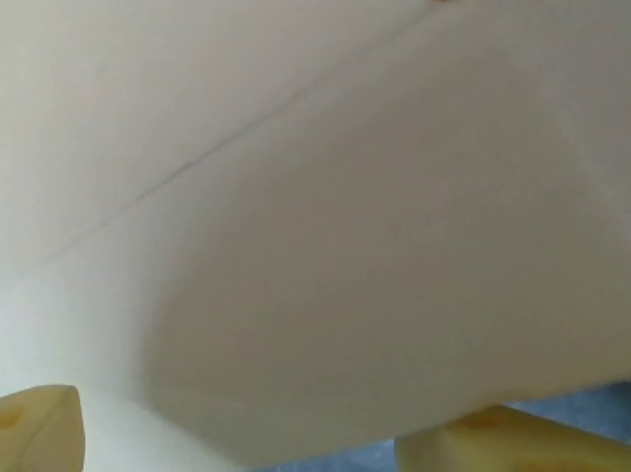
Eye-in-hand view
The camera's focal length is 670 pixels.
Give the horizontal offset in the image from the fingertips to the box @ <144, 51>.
1.4cm left
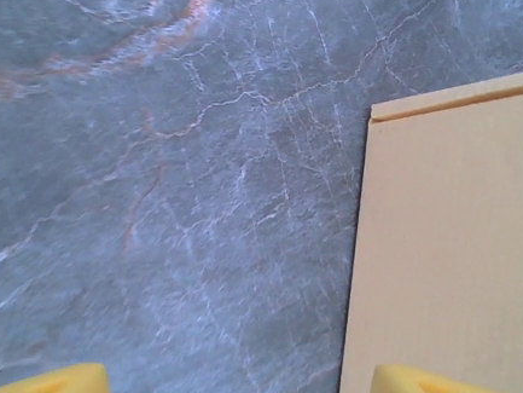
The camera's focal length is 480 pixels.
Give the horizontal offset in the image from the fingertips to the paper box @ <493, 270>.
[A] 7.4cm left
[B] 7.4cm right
B
